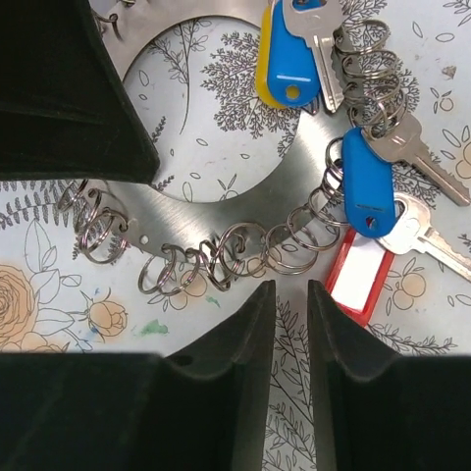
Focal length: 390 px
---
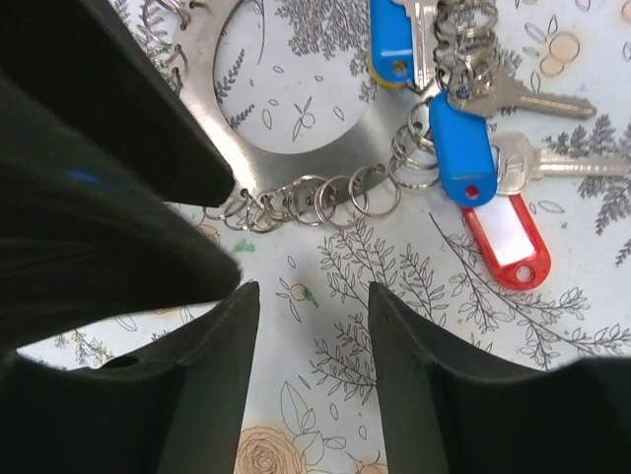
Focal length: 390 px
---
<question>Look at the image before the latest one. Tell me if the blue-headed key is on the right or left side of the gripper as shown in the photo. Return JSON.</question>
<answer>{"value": "right"}</answer>
